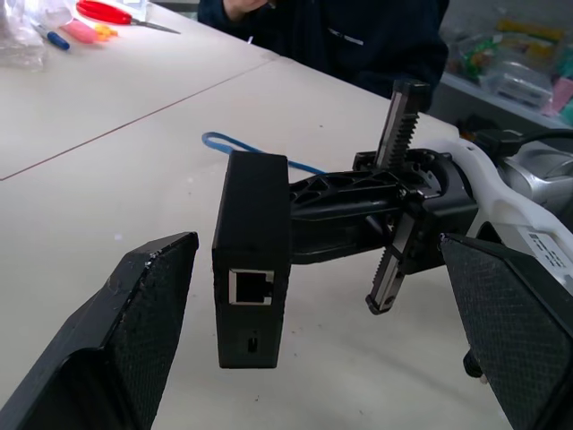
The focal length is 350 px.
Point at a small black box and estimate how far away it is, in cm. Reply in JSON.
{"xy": [252, 242], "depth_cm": 9.3}
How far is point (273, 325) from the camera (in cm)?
10.5
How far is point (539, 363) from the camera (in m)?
0.061
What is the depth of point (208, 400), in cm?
15.9
